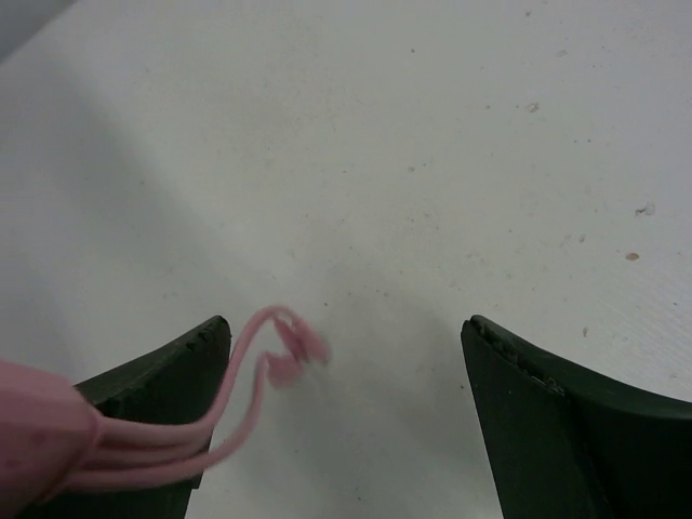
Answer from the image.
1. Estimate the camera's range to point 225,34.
Maybe 36.7 cm.
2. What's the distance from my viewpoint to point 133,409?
8.2 cm or so.
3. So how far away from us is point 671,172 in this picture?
Estimated at 22.4 cm.
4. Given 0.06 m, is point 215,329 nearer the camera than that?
No
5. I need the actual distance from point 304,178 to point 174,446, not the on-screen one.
About 20.9 cm, straight-line.
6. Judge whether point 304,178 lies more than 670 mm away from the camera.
No
